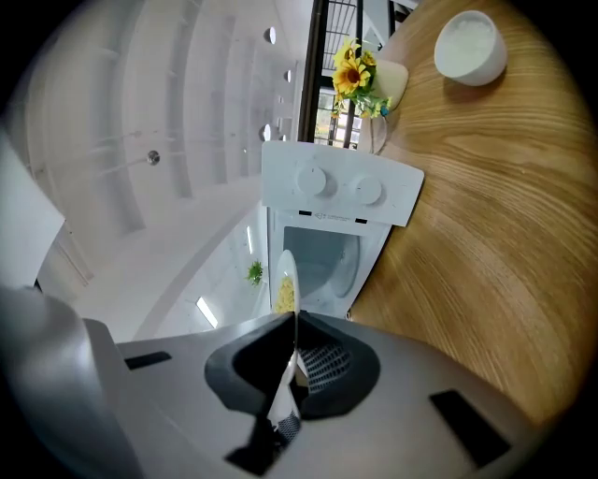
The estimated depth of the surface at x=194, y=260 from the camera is 1410 millimetres.
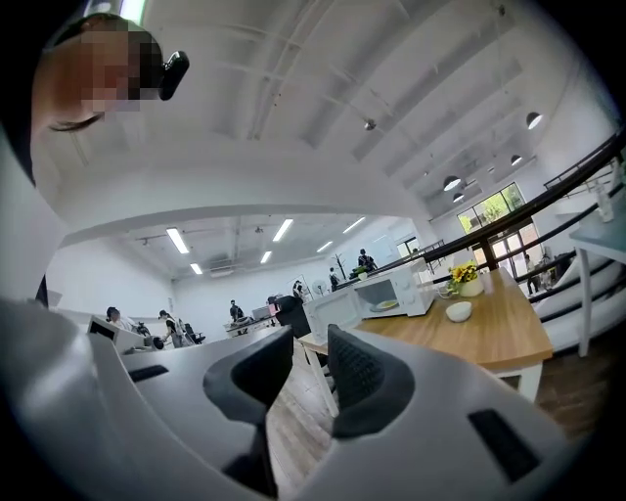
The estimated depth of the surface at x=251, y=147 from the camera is 1801 millimetres.
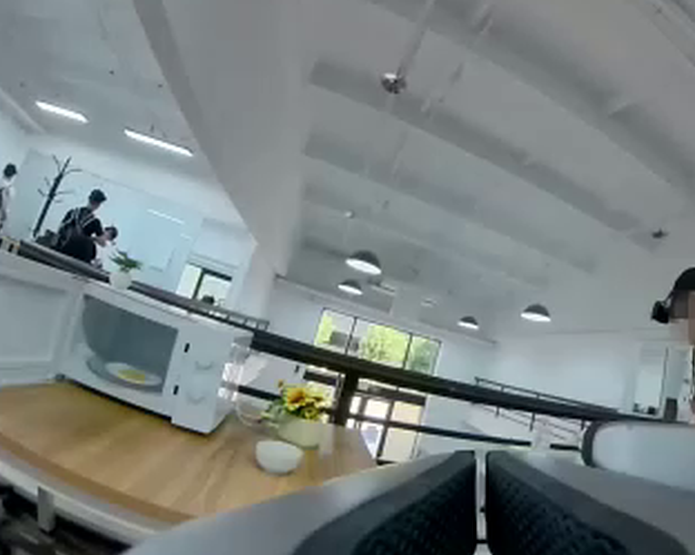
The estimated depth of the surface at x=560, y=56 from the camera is 2038 millimetres.
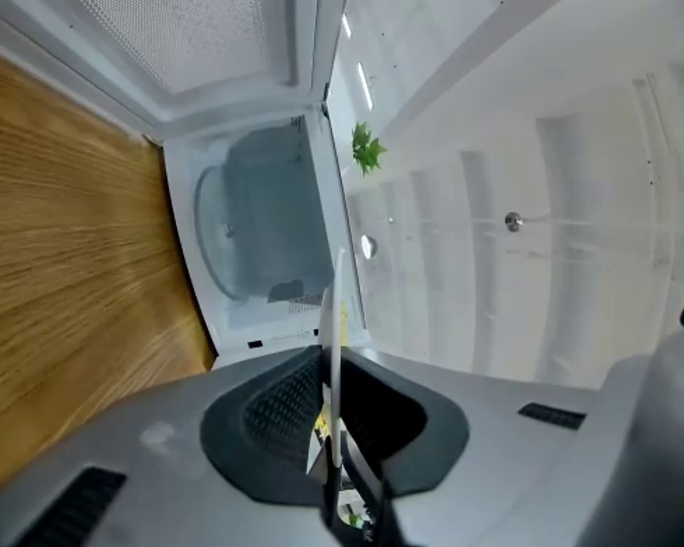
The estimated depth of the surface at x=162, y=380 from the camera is 187 millimetres.
